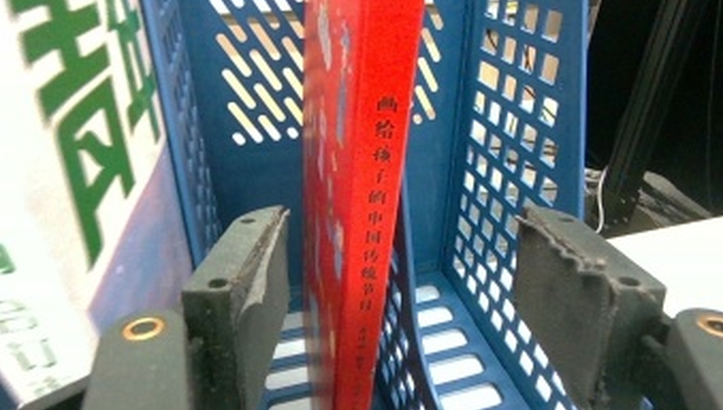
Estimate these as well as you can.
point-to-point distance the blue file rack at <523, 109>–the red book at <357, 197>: 15.8 centimetres
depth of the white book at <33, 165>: 7.6 centimetres
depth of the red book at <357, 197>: 11.2 centimetres
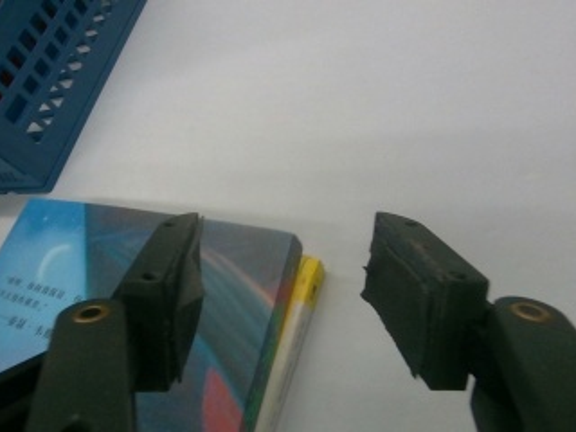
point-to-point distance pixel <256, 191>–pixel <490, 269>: 11.7 centimetres
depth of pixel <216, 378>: 14.0 centimetres
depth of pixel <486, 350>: 6.9 centimetres
